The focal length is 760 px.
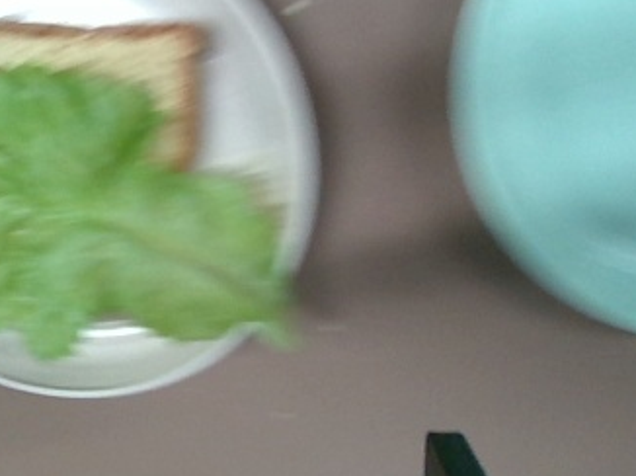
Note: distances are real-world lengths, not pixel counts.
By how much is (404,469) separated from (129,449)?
12.7cm

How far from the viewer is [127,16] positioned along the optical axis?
279mm

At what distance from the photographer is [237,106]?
0.932ft

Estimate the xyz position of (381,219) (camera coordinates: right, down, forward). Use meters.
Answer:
(0.025, -0.008, 0.310)

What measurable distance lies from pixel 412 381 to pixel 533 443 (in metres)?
0.060

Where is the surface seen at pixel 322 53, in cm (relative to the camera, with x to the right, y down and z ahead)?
(0.2, -7.1, 28.7)

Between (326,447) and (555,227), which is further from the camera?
(326,447)

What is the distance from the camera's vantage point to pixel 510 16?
26.4 centimetres

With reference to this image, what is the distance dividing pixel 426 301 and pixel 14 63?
19.0 cm

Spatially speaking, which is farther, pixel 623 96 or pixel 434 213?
pixel 434 213

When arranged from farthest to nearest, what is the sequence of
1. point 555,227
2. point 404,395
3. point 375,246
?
point 404,395
point 375,246
point 555,227

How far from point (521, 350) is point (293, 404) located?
101 millimetres

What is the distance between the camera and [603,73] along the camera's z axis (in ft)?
0.915

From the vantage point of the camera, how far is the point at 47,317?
28.5cm

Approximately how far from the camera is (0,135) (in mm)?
270

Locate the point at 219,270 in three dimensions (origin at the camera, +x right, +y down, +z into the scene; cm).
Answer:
(-3.8, 1.2, 28.6)

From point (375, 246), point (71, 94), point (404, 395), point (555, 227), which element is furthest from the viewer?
point (404, 395)

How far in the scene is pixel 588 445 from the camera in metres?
0.342

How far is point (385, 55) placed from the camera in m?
0.286

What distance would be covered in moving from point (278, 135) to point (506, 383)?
0.482ft

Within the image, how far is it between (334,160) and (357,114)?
0.83 inches

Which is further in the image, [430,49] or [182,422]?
[182,422]

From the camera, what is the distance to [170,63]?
0.273 m
